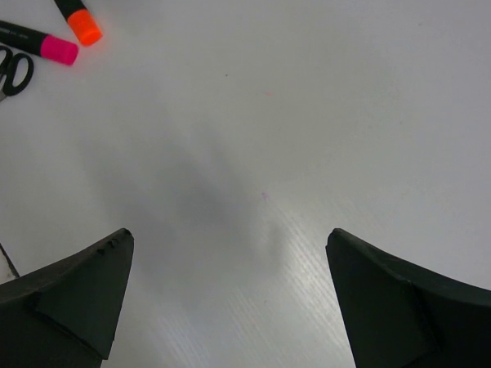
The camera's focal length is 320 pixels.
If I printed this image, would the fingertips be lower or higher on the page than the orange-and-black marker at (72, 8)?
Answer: In the image, the fingertips appear lower than the orange-and-black marker at (72, 8).
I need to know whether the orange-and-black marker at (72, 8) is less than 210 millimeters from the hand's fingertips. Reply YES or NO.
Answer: NO
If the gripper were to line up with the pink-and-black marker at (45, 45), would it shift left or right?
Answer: Left!
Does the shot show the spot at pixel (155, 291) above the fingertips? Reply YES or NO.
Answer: NO.
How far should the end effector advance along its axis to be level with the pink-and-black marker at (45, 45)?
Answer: It's 26.7 centimeters.
